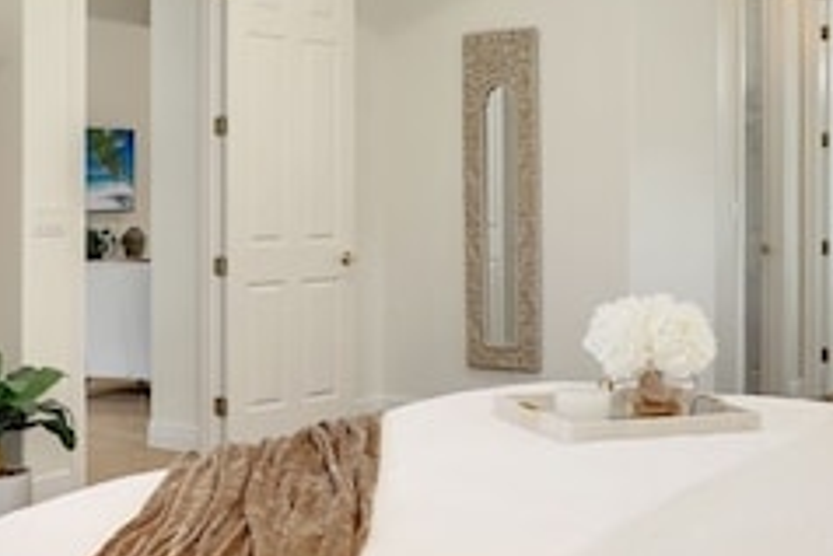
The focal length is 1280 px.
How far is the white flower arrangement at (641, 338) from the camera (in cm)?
279.7
